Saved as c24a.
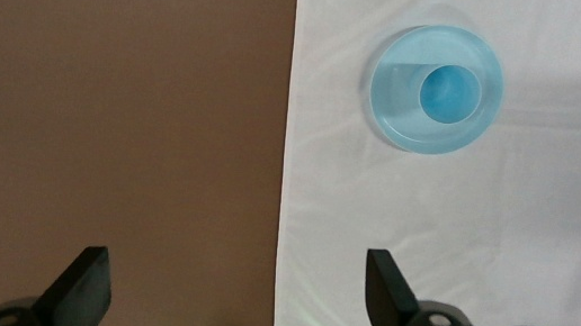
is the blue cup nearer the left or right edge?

right

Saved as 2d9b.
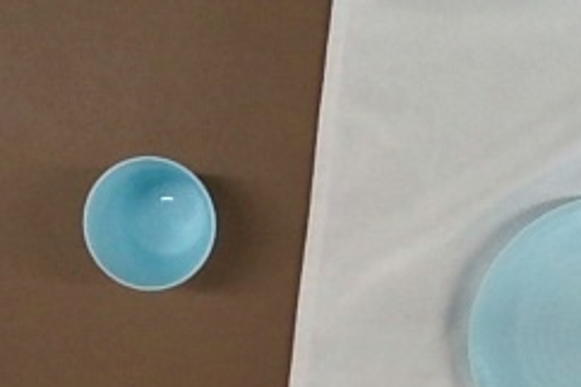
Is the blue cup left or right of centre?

left

